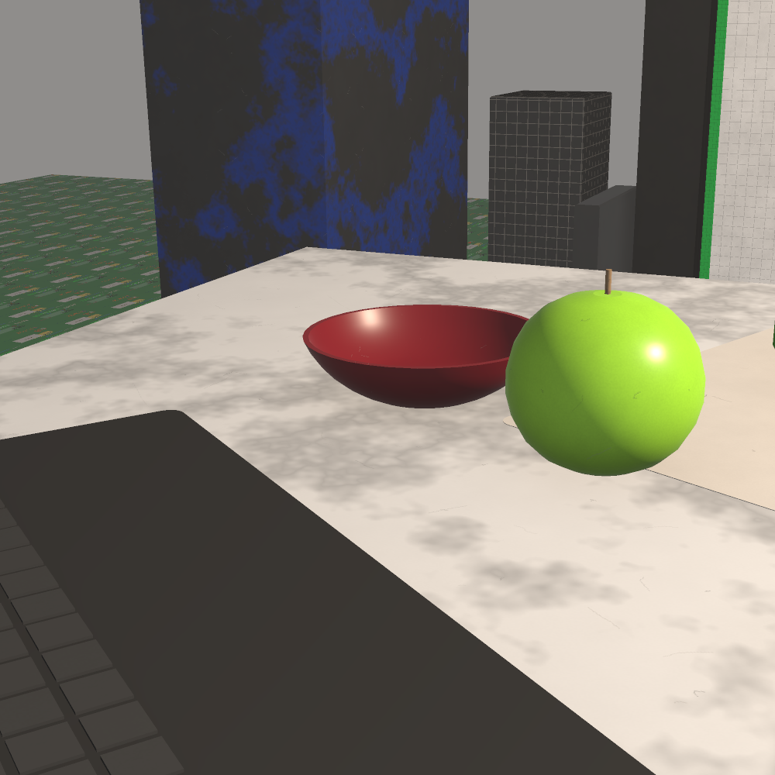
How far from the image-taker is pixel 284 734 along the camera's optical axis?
302 millimetres

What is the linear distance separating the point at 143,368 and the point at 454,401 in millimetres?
192

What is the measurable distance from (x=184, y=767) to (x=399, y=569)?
0.142 meters

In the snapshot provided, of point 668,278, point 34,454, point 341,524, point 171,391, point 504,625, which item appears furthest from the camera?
point 668,278

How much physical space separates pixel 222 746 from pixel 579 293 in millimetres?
265

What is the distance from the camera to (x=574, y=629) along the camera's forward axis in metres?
0.375

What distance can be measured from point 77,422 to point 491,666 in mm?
308

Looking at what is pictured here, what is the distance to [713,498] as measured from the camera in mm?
474

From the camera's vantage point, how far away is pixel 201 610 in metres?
0.365

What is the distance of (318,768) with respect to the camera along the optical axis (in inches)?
11.33

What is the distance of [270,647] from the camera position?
34.3 centimetres

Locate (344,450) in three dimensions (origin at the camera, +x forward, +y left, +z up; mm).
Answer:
(532, 19, -29)

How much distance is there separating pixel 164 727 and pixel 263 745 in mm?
28

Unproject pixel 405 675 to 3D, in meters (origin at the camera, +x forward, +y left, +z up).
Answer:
(0.328, -0.005, -0.080)

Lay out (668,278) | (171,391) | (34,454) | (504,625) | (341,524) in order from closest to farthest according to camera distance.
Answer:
(504,625)
(341,524)
(34,454)
(171,391)
(668,278)

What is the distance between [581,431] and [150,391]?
0.255 meters

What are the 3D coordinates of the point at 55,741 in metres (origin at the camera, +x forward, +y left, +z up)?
(0.298, 0.084, -0.090)

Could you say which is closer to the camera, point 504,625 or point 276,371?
point 504,625

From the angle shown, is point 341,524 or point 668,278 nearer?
point 341,524

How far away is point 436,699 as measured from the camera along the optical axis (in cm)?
31.6

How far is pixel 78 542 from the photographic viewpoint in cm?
41.4

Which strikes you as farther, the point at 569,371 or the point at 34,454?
the point at 34,454

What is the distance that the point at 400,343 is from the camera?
653 millimetres
